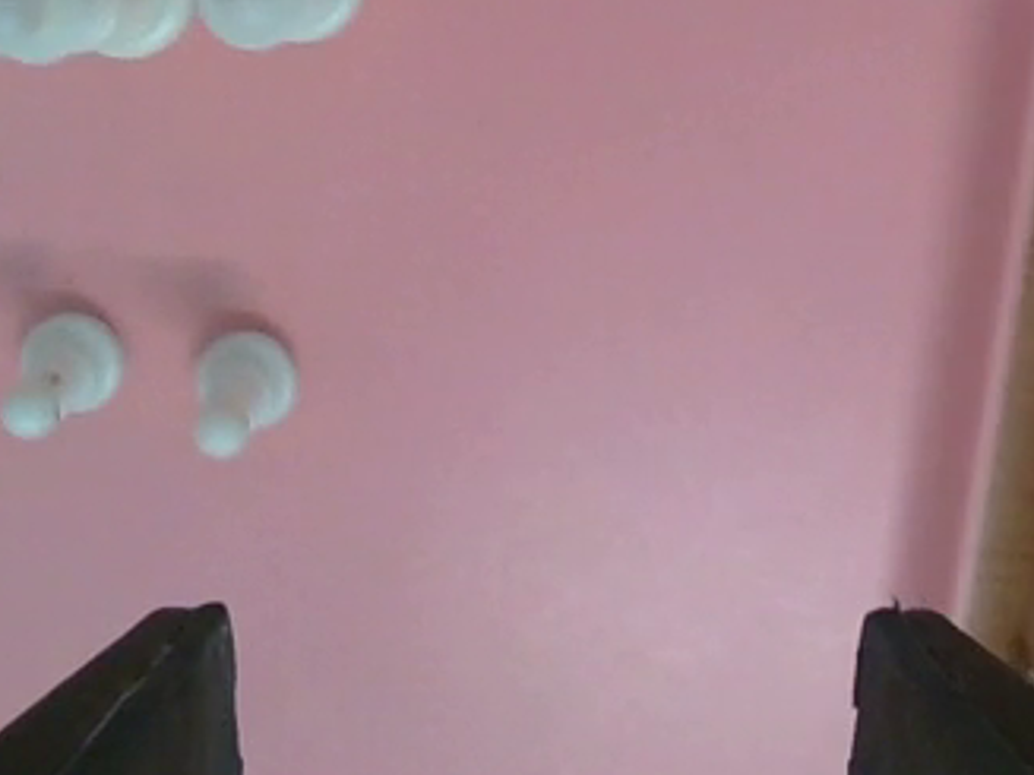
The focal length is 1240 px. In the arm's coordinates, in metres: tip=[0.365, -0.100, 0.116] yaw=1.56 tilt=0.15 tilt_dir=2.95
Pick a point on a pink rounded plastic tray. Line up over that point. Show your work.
Pink rounded plastic tray: at (627, 235)
Going straight down, the gripper lands at: (533, 284)
Error right in the image ≈ 0.015 m
Error up in the image ≈ 0.007 m
Image right, in the arm's axes = (cos(yaw), sin(yaw)) = (cos(1.56), sin(1.56)) = (0.011, 1.000)
Image up, in the arm's axes = (-sin(yaw), cos(yaw)) = (-1.000, 0.011)
Move = error right * image right + error up * image up = 0.015 * (0.011, 1.000) + 0.007 * (-1.000, 0.011) = (-0.007, 0.015) m
Goal = tip + move = (0.365, -0.100) + (-0.007, 0.015) = (0.358, -0.085) m
Length of the move = sqrt((-0.007)^2 + 0.015^2) = 0.017 m
Lined up before the move (within 0.02 m)? 0.017 < 0.02, so yes
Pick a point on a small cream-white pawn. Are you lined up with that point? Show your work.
Small cream-white pawn: at (71, 352)
Going straight down, the gripper lands at: (533, 284)
Error right in the image ≈ -0.071 m
Error up in the image ≈ -0.010 m
Image right, in the arm's axes = (cos(yaw), sin(yaw)) = (cos(1.56), sin(1.56)) = (0.011, 1.000)
Image up, in the arm's axes = (-sin(yaw), cos(yaw)) = (-1.000, 0.011)
Move = error right * image right + error up * image up = -0.071 * (0.011, 1.000) + (-0.010) * (-1.000, 0.011) = (0.009, -0.071) m
Goal = tip + move = (0.365, -0.100) + (0.009, -0.071) = (0.374, -0.171) m
Length of the move = sqrt(0.009^2 + (-0.071)^2) = 0.072 m
Lined up (within 0.02 m)? 0.072 >= 0.02, so no
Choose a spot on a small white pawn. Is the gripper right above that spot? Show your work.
Small white pawn: at (248, 374)
Going straight down, the gripper lands at: (533, 284)
Error right in the image ≈ -0.044 m
Error up in the image ≈ -0.012 m
Image right, in the arm's axes = (cos(yaw), sin(yaw)) = (cos(1.56), sin(1.56)) = (0.011, 1.000)
Image up, in the arm's axes = (-sin(yaw), cos(yaw)) = (-1.000, 0.011)
Move = error right * image right + error up * image up = -0.044 * (0.011, 1.000) + (-0.012) * (-1.000, 0.011) = (0.012, -0.044) m
Goal = tip + move = (0.365, -0.100) + (0.012, -0.044) = (0.377, -0.144) m
Length of the move = sqrt(0.012^2 + (-0.044)^2) = 0.046 m
Lined up (within 0.02 m)? 0.046 >= 0.02, so no
